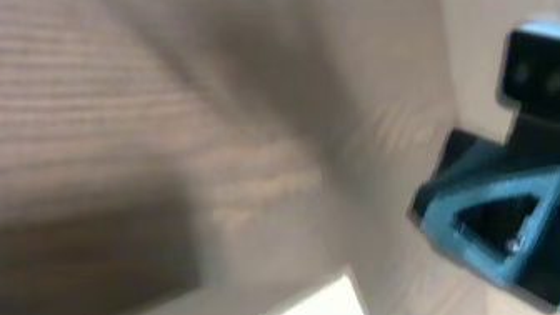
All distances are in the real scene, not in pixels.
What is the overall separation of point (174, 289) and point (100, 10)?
15.9 centimetres

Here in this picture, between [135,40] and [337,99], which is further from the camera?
[337,99]

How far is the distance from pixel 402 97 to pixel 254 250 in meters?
0.40

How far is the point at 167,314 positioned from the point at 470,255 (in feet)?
0.52

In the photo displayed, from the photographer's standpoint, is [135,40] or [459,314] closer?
[135,40]

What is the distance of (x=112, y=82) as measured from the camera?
0.31m

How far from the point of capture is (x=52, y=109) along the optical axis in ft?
0.89

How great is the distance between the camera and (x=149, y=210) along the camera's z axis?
12.29 inches

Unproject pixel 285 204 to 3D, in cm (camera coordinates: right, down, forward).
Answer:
(0.5, 3.8, 43.6)

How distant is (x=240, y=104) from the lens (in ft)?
1.32

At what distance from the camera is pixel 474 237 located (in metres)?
0.25

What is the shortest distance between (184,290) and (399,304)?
35.5 cm

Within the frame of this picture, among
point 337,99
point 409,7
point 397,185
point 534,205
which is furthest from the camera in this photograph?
point 409,7

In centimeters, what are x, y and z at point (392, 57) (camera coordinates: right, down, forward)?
(14.6, -12.7, 70.4)

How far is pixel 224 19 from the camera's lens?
0.41 meters

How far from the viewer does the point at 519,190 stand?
244mm

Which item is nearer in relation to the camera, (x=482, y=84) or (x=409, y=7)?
(x=409, y=7)

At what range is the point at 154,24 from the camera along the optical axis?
0.34m

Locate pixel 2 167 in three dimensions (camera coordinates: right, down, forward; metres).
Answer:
(-0.120, 0.005, 0.246)

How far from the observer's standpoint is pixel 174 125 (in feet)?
1.12

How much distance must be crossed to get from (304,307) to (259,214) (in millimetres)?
161

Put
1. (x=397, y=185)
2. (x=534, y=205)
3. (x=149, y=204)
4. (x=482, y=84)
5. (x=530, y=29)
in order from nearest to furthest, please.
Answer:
(x=534, y=205) → (x=530, y=29) → (x=149, y=204) → (x=397, y=185) → (x=482, y=84)

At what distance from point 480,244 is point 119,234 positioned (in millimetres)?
186
